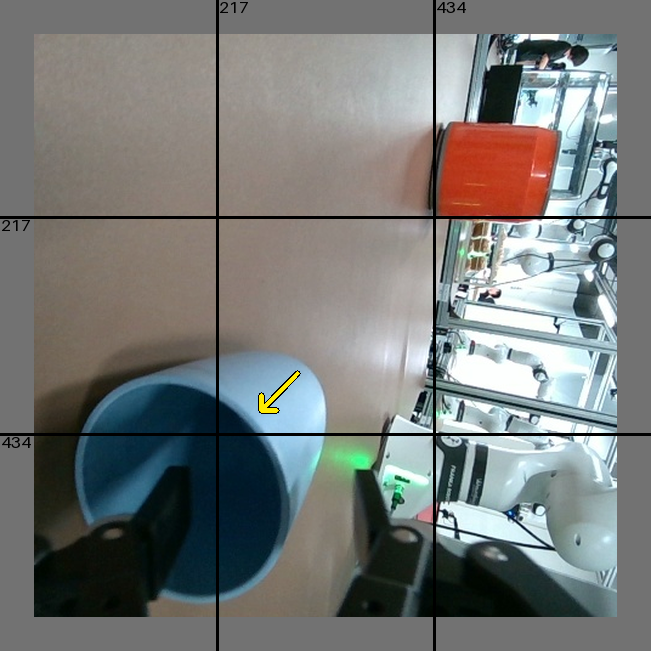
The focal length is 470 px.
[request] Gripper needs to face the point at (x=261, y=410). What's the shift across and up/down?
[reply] 0.3 cm left and 3.7 cm up.
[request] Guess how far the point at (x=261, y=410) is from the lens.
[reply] ~15.4 cm.
